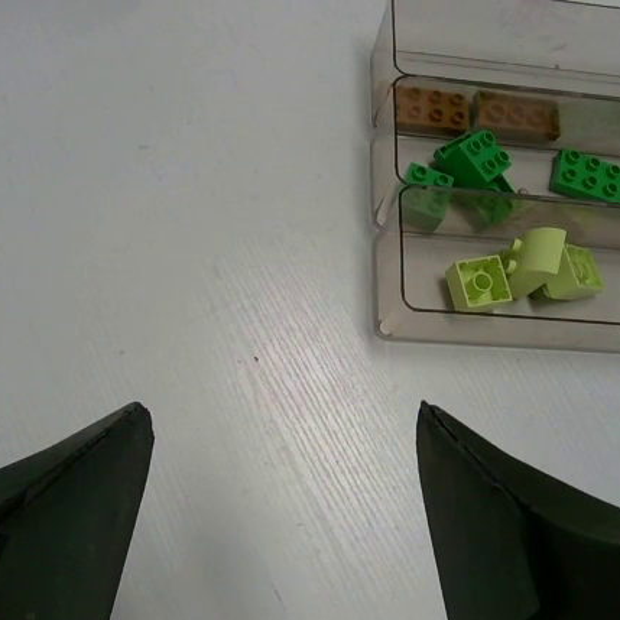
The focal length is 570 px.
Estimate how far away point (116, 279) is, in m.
0.359
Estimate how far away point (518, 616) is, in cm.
8.1
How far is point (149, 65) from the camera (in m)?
0.402
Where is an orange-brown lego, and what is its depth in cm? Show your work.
Position in the image: (427, 112)
Endpoints: (431, 135), (433, 90)
Size in pixels = √((433 − 431)² + (135 − 90)²) = 45 px
Actual size ≈ 3.4 cm
Depth = focal length × actual size / size in pixels = 570 × 3.4 / 45 = 43.1 cm
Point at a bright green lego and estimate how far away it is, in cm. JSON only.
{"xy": [584, 177], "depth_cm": 41.2}
